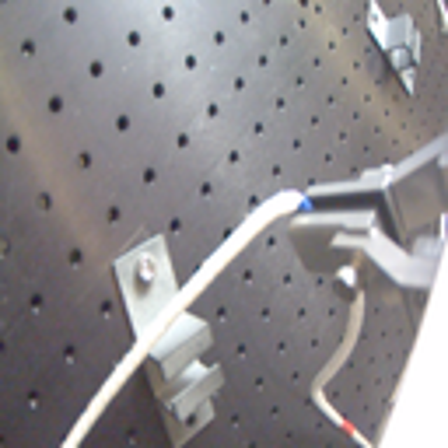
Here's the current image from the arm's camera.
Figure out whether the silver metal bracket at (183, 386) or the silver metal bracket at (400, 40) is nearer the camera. the silver metal bracket at (183, 386)
